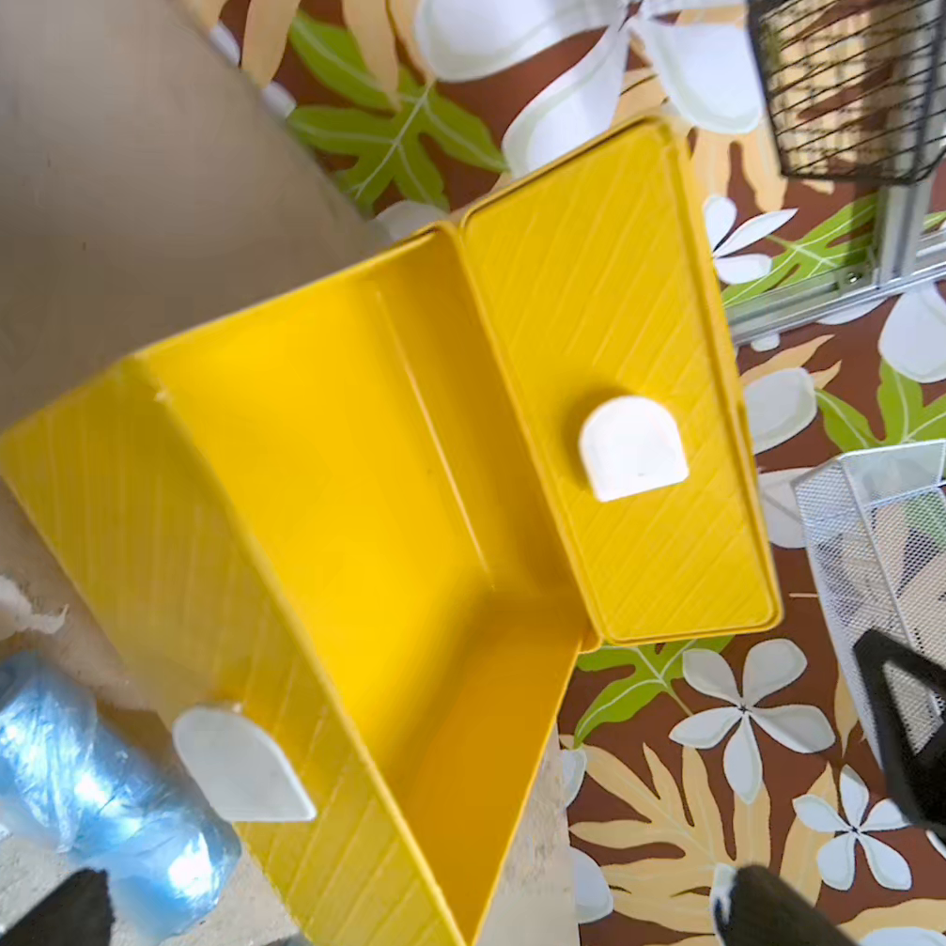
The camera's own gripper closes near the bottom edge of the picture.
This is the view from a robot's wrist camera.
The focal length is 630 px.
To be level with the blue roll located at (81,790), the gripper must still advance 78 millimeters.
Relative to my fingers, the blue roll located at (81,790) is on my left.
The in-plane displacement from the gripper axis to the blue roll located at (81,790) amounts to 105 millimeters left and 60 millimeters down.
